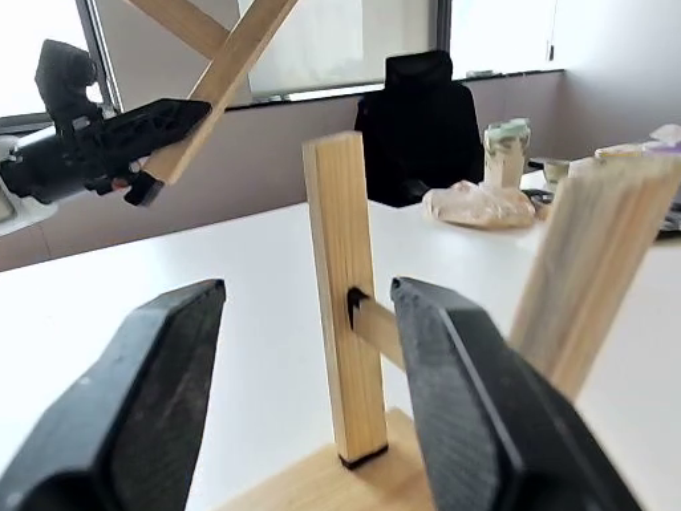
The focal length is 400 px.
please estimate depth for the spot at x=312, y=203 -> around 24.0 cm
please estimate depth for the spot at x=380, y=398 -> around 27.3 cm
please estimate depth for the spot at x=161, y=453 -> around 6.4 cm
please estimate depth for the spot at x=175, y=145 -> around 27.9 cm
please estimate depth for the spot at x=494, y=210 -> around 73.8 cm
please estimate depth for the spot at x=67, y=173 -> around 26.8 cm
please estimate depth for the spot at x=677, y=438 -> around 30.3 cm
How far from the spot at x=312, y=203 is the spot at x=161, y=453? -> around 18.8 cm
